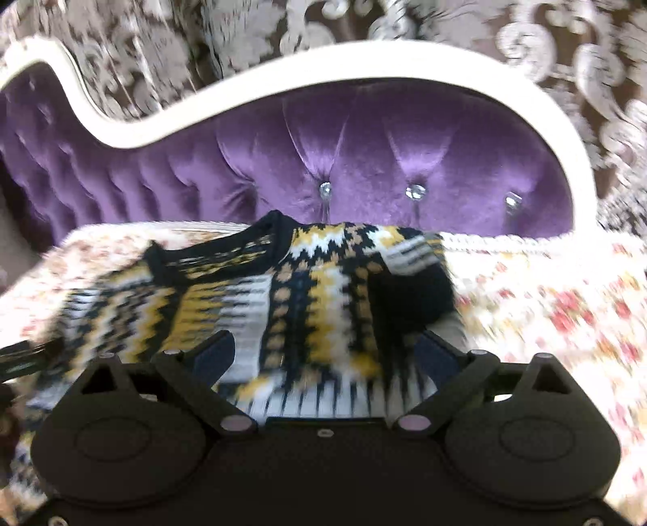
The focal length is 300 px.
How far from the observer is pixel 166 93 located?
34.5 cm

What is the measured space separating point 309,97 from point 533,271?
27.1cm

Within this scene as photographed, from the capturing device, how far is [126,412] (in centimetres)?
5.1

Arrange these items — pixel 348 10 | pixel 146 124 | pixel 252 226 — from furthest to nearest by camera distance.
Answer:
pixel 146 124
pixel 252 226
pixel 348 10

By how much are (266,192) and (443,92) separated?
20.9 centimetres

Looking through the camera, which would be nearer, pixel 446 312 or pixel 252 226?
pixel 446 312

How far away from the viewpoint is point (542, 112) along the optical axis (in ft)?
0.669

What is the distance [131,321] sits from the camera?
23.4 centimetres

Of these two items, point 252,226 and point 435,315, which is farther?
point 252,226

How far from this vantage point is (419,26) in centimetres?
23.4

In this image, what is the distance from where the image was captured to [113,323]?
0.765 ft

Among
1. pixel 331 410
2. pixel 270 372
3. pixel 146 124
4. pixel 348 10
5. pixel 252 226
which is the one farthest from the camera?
pixel 146 124

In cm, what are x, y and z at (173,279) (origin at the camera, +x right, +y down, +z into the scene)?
(-16.4, 1.3, 29.3)

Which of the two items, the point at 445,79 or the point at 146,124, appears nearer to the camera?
the point at 445,79

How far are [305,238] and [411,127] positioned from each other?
0.146 metres

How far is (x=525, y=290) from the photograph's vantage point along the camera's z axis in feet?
0.723

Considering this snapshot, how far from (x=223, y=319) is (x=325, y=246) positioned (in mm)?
115

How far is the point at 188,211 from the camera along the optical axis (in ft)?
1.254

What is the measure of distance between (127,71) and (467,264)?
0.568 metres

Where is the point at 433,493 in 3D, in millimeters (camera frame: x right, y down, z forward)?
(18, 38, 37)

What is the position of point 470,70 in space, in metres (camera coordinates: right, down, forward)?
(0.131, -0.180, 0.209)

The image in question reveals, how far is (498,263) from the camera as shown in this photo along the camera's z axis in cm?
24.6

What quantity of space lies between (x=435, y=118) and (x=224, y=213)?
263 mm
